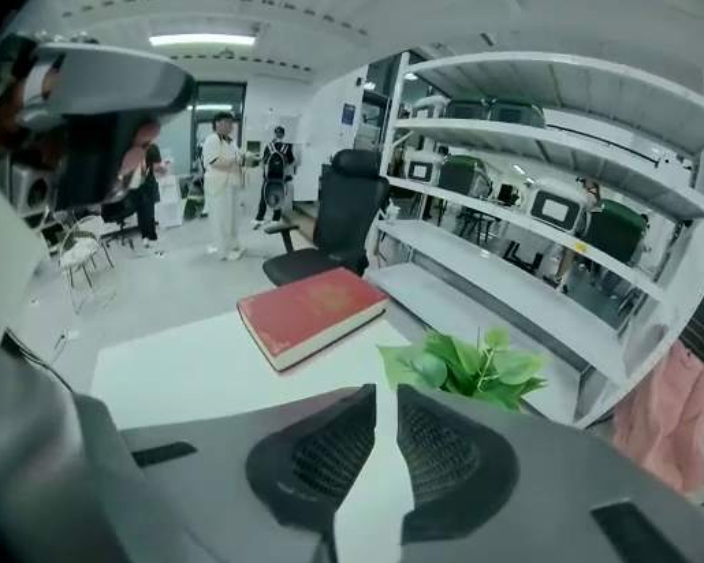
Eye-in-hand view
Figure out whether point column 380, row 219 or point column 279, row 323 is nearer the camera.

Point column 279, row 323.

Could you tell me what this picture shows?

A gripper reaches over a white table with a red book and green leaves, with a black office chair, metal shelves and a few people in the room beyond.

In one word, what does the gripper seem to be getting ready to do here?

Grasping

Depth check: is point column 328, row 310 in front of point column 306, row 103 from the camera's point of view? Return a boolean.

True

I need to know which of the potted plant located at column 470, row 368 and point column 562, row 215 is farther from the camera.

Point column 562, row 215.

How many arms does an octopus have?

Eight arms

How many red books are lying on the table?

Just one

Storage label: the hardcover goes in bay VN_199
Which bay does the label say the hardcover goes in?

Bay VN_199

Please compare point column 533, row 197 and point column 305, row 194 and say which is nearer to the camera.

Point column 533, row 197.

